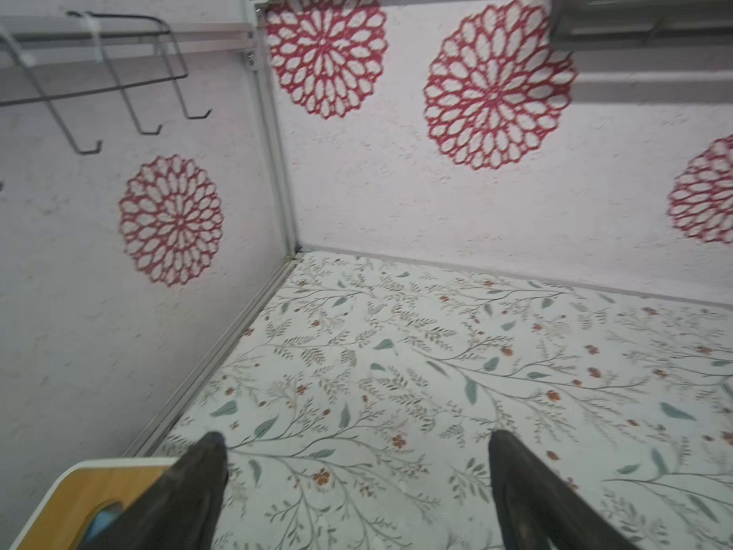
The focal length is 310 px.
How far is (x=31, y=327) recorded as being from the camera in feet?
0.945

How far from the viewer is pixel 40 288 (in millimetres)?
289

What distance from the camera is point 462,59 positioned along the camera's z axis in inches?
17.86

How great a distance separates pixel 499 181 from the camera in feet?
1.744

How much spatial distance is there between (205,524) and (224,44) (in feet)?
1.727

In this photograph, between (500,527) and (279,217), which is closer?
(500,527)

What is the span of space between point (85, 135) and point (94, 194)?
0.054 metres

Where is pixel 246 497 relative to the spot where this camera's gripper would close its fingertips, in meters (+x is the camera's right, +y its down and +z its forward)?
(-0.119, 0.161, 0.218)

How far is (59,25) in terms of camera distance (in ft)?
0.841

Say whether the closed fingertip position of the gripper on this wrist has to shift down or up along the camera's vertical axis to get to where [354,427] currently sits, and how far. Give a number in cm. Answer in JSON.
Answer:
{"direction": "down", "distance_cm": 11.8}

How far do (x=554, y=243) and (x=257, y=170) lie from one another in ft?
1.846

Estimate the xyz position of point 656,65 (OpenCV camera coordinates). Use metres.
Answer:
(0.376, -0.254, 0.403)

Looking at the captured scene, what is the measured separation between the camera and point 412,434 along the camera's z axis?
35.7 centimetres

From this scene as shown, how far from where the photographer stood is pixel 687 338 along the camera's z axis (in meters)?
0.450

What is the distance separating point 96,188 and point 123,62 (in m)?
0.125

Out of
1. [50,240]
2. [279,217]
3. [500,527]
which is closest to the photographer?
[500,527]

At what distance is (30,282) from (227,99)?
0.346m

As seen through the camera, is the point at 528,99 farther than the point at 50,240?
Yes

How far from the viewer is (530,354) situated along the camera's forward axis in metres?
0.436

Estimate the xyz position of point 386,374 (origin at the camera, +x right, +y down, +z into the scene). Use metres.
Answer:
(0.026, 0.126, 0.419)

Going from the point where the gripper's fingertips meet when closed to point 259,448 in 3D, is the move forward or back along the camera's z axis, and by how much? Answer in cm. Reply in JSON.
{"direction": "forward", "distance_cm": 25.5}

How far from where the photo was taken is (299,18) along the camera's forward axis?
0.481 meters

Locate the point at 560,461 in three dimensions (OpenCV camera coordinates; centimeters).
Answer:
(20.5, 18.4, 33.1)

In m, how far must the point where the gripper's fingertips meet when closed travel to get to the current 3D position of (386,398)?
0.314

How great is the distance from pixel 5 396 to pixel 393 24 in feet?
2.005

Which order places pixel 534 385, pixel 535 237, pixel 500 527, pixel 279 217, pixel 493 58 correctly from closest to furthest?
pixel 500 527
pixel 534 385
pixel 493 58
pixel 535 237
pixel 279 217

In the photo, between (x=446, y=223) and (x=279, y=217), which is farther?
(x=279, y=217)
